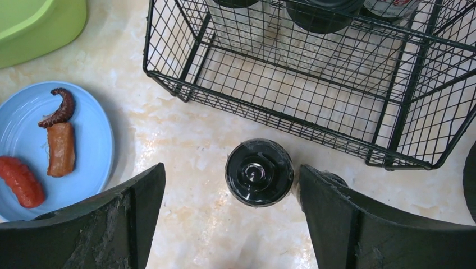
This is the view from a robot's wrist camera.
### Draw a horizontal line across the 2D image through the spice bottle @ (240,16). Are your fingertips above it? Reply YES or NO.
NO

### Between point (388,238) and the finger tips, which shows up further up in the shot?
the finger tips

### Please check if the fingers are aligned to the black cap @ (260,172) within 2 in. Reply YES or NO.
YES

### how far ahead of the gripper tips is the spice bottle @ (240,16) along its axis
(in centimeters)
14.8

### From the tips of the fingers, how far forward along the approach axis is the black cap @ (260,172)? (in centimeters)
0.9

